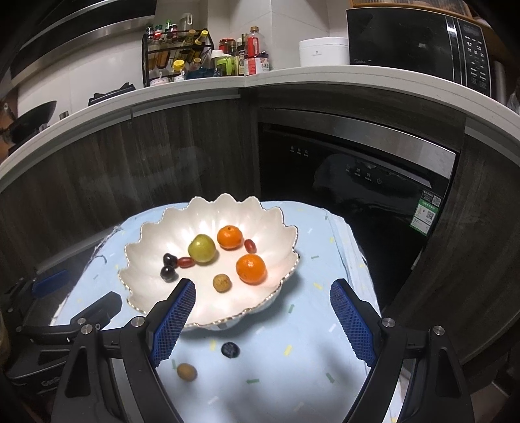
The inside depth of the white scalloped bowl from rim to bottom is 6.1 cm.
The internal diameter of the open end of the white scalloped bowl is 27.3 cm.
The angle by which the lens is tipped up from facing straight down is 57 deg.
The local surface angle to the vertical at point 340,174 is 1 deg.
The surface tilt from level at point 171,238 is 47 deg.
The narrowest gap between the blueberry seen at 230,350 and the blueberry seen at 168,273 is 14.2 cm.
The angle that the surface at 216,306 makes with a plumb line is 83 deg.
